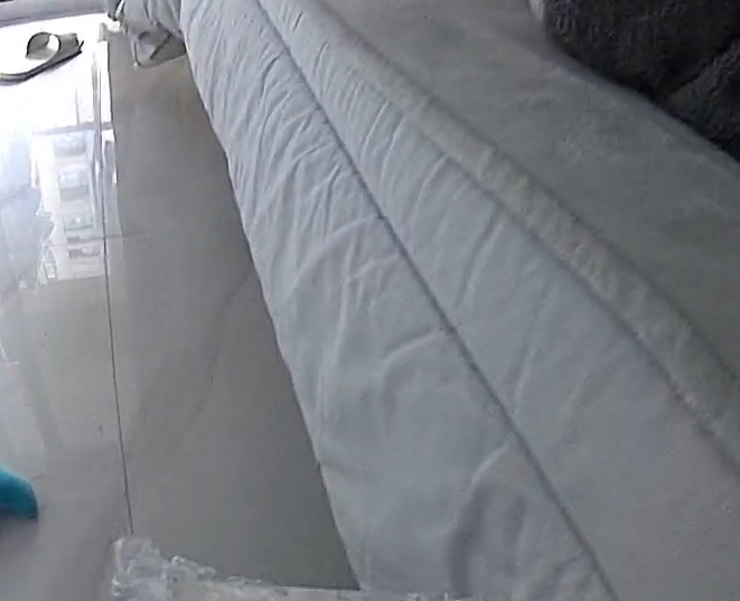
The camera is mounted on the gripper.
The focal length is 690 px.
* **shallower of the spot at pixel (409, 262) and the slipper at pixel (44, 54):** the spot at pixel (409, 262)
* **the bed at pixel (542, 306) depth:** 9.3 in
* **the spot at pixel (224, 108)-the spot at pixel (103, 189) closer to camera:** the spot at pixel (224, 108)
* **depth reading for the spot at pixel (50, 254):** 33.4 in
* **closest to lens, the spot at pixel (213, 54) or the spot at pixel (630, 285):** the spot at pixel (630, 285)
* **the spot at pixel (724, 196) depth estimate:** 10.4 in
